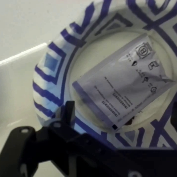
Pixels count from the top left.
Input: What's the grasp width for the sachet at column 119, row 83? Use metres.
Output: Probably around 0.079 m.
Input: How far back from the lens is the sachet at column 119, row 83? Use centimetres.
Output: It's about 16.4 cm away.
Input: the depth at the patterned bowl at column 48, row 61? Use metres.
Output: 0.123 m from the camera.
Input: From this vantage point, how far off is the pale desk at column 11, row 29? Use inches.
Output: Estimated at 5.8 in.
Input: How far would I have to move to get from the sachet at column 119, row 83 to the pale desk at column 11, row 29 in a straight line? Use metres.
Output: Estimated: 0.102 m.
